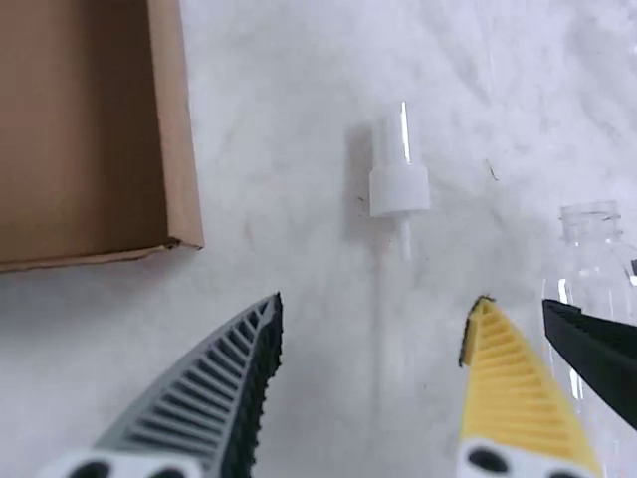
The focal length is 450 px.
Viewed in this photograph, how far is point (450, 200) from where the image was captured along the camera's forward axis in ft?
0.644

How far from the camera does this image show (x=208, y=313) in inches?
6.90

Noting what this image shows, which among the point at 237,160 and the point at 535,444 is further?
the point at 237,160

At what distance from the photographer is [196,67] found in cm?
18.3

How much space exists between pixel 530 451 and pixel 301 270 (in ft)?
0.383

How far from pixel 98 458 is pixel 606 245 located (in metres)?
0.216

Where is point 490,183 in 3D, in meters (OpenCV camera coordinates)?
(0.076, -0.025, 0.200)

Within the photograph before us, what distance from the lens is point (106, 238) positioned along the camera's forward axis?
0.172 m

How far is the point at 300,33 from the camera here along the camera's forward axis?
0.630 feet

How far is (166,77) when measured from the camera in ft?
0.405

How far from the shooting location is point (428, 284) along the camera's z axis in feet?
0.630

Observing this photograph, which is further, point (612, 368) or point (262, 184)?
point (262, 184)

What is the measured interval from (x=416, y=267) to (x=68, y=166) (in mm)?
144

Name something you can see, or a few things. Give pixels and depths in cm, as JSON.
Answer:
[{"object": "cardboard box", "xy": [91, 130], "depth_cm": 17.4}]

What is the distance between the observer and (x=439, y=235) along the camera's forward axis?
19.4cm

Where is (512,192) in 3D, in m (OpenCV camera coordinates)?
(0.086, -0.021, 0.201)

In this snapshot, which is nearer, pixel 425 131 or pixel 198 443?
pixel 198 443

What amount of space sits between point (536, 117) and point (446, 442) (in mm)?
149
